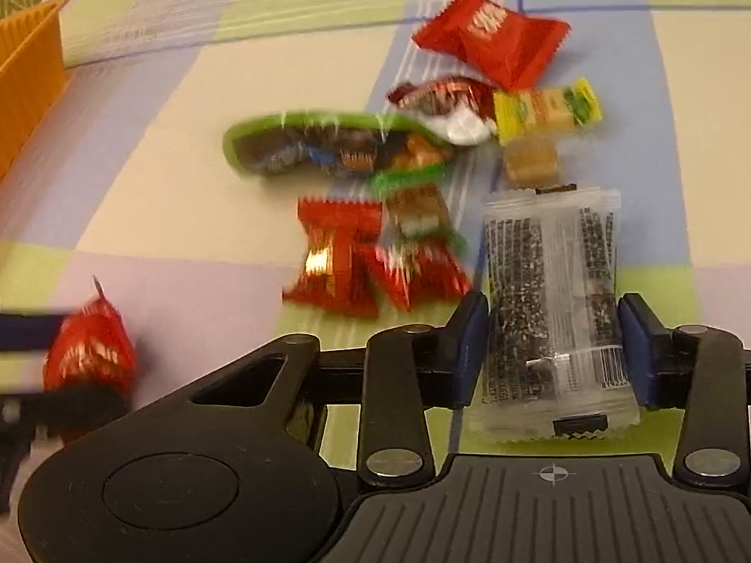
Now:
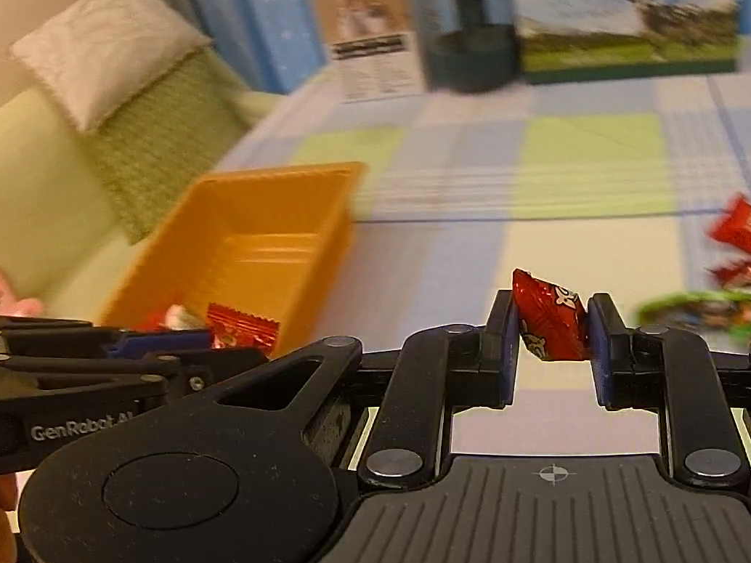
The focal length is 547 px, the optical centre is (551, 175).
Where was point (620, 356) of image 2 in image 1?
on the gripper
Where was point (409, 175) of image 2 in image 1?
[147, 8]
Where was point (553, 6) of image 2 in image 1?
out of view
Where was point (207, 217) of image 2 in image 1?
out of view
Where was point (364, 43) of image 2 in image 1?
out of view
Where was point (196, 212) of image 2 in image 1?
out of view
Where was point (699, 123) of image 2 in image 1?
out of view
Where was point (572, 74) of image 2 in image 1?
out of view
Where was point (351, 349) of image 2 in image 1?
on the gripper
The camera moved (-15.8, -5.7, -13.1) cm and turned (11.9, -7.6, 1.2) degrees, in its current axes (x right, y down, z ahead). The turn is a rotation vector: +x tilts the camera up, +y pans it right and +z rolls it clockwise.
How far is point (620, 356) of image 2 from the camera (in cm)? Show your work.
Same point in image 1: it moves with the camera, so can't triangulate
Depth by eye ≈ 9.9 cm
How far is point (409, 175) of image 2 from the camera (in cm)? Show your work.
Same point in image 1: (147, 8)
Lens distortion: too large to triangulate
Depth by eye ≈ 57.0 cm
